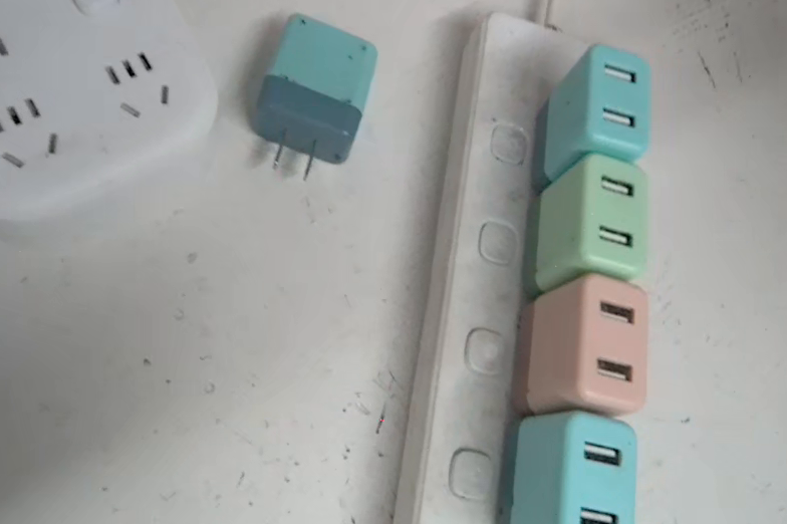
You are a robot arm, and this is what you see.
**Question:** With the camera held level facing north, which way from centre lies the long white power strip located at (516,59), east or west?
**Answer:** East.

**Question:** If the arm must approach the long white power strip from the side without crossing over the dark teal plug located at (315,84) in the image, should it come from the right or left?
**Answer:** Right.

